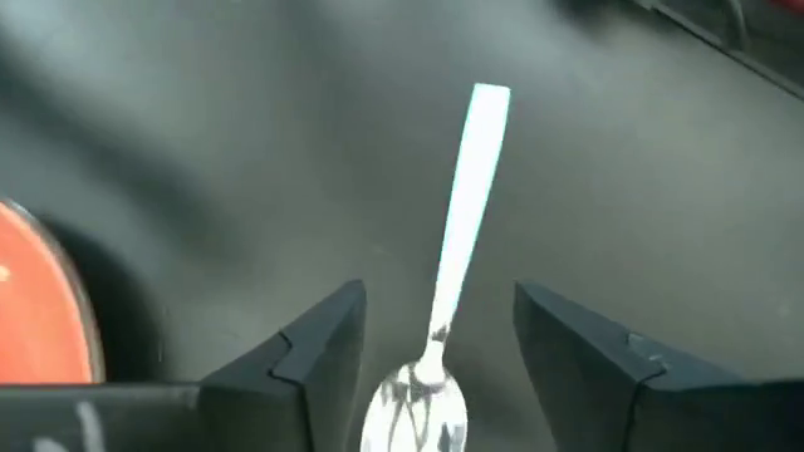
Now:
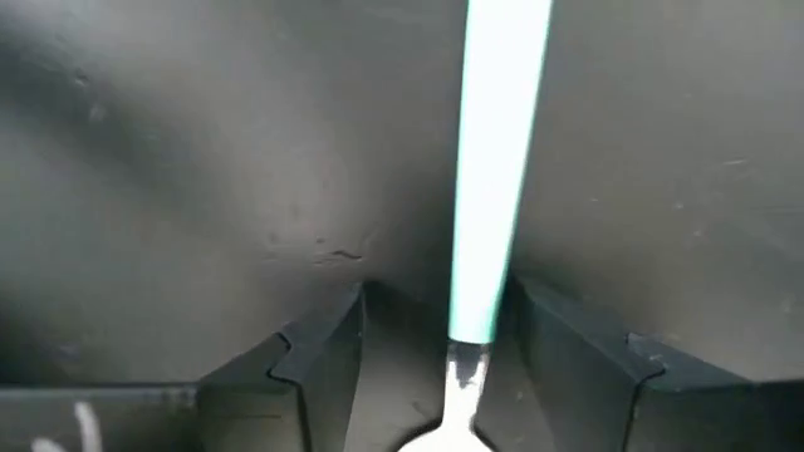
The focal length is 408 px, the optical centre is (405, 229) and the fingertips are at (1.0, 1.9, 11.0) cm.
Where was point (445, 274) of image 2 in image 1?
[435, 268]
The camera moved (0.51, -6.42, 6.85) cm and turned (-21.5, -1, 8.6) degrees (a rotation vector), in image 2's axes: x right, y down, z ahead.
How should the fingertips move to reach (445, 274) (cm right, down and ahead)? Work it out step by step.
In image 1: (435, 268)
Lens distortion: small
Corrected for the turn = (435, 268) rotated by (21.5, 1, -8.6) degrees = (437, 106)
Disparity in y = 106 - 274 = -168 px
Pixels from centre = 106 - 229 = -123 px
Depth = (focal length * move down - pixels from centre * move ahead) / disparity = (408 * (-6.42) - (-123) * 6.85) / (-168) = (-2619.36 - (-842.55)) / (-168) = -1776.81 / (-168) = 10.6 cm
Right of the camera = (x - centre x) * depth / focal length = (445 - 405) * 10.6 / 408 = 1.0 cm
Down from the camera = (y - centre y) * depth / focal length = (274 - 229) * 10.6 / 408 = 1.2 cm
Offset = (right, down, depth) - fingertips = (1.0, 1.2, 10.6) - (1.0, 1.9, 11.0) = (0.0, -0.7, -0.4) cm
Would the fingertips close on that exact spot? yes
